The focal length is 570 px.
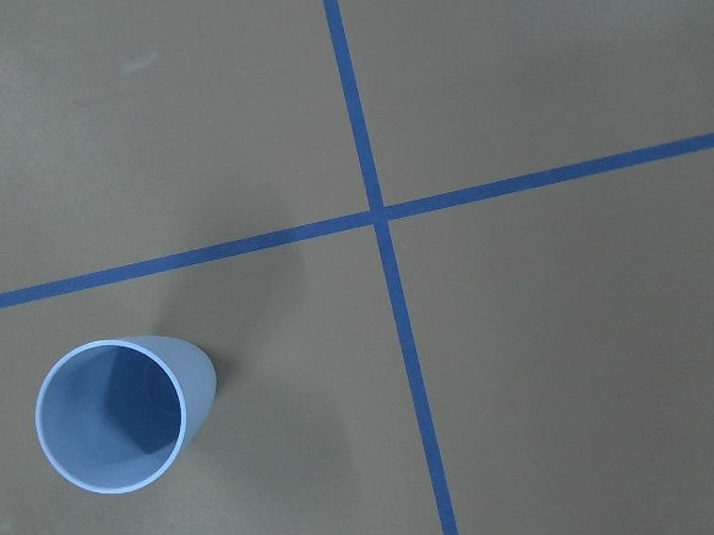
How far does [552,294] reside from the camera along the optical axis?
1.290 feet

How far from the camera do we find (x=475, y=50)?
396 mm

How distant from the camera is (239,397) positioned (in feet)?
1.306

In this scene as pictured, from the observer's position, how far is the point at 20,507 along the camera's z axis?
401 mm

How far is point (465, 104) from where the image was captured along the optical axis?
1.298ft

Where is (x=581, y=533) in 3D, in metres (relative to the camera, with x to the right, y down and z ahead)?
(0.153, 0.182, 0.391)

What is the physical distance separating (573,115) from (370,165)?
14.4cm

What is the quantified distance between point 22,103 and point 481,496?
0.426 m

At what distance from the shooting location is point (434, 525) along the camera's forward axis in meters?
0.394

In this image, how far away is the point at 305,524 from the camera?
396 mm

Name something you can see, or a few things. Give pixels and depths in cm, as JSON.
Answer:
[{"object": "blue cup", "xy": [202, 378], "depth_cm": 35.0}]

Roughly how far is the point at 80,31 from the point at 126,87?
0.175 feet

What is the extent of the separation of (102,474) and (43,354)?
135mm

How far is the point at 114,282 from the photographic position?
400mm

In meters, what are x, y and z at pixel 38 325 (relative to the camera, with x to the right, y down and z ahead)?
(-0.226, 0.041, 0.402)
